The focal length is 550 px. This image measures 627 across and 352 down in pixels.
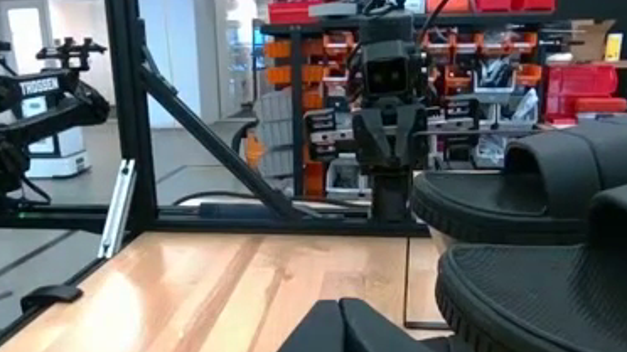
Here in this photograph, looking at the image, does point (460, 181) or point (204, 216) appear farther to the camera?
point (204, 216)

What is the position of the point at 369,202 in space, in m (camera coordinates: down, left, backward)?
(0.042, -0.084, -0.840)

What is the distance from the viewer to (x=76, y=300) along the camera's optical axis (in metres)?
0.574

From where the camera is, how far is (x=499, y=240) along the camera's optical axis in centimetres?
28.0

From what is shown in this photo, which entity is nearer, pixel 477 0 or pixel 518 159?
pixel 518 159

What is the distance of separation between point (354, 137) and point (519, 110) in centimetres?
189.5

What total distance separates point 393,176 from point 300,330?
2.173 feet

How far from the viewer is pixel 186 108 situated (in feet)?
2.547

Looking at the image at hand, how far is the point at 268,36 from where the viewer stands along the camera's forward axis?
2.891 metres

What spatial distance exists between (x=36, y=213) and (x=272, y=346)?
565 mm

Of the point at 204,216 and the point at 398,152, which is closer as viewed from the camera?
the point at 398,152

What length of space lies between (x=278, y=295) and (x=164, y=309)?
0.396ft

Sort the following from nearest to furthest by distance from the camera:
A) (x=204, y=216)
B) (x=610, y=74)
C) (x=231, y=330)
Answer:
(x=231, y=330), (x=204, y=216), (x=610, y=74)

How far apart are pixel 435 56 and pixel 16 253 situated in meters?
2.659

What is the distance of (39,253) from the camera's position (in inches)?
127.12

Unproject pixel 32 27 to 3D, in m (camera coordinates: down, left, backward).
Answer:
(-1.307, 2.483, -4.913)

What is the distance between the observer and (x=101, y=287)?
609 mm

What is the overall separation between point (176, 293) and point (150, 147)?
11.06 inches

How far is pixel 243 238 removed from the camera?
772 mm

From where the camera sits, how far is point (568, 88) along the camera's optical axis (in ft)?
8.520

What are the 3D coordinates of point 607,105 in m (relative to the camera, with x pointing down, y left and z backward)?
(-0.309, -1.305, -2.568)

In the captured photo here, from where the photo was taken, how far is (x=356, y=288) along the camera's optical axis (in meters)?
0.599

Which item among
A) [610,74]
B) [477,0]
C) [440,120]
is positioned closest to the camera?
[440,120]
